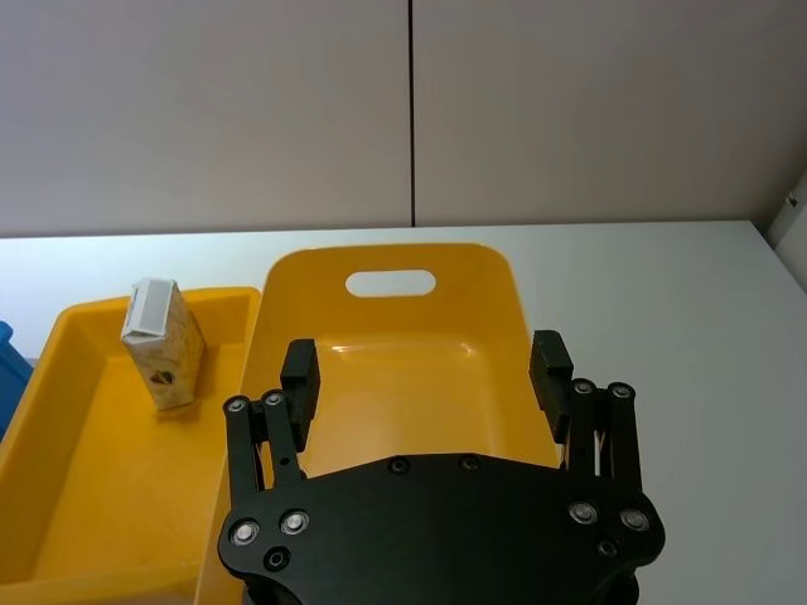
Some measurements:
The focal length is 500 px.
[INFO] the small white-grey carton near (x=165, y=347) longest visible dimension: 11.7 centimeters
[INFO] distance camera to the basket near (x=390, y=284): 57.6 centimeters
